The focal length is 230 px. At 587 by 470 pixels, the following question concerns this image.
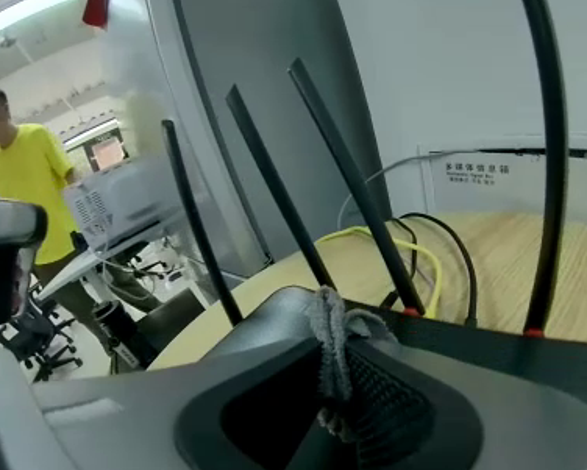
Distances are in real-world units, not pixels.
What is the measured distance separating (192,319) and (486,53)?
0.908 meters

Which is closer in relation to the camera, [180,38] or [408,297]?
[408,297]

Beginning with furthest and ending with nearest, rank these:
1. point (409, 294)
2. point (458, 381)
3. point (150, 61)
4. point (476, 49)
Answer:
1. point (150, 61)
2. point (476, 49)
3. point (409, 294)
4. point (458, 381)

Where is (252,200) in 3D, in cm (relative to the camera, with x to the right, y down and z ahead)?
(-7.2, -5.9, 40.7)

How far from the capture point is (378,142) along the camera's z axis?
426 mm

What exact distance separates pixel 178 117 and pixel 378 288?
0.348 meters

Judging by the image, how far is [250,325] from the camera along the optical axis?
19.0 cm

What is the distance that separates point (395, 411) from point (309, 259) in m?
0.144

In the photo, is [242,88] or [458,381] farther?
[242,88]

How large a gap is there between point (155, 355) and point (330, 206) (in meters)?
0.635

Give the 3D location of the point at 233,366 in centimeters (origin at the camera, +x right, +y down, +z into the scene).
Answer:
(-2.2, 4.6, 7.9)

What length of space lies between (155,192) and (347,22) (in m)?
0.611

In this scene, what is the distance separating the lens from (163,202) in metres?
0.599

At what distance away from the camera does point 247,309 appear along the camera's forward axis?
0.287m

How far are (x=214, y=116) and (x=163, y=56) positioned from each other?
0.117m

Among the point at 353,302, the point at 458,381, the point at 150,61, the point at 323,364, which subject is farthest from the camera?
the point at 150,61

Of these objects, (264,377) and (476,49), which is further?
(476,49)

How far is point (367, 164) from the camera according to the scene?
2.179 ft

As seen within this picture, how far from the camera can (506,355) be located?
8.2 centimetres

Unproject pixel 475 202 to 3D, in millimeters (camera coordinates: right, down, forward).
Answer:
(284, -51, 299)

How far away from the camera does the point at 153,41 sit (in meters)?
0.268

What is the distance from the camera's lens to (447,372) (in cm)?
6.2

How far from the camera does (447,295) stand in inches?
7.16
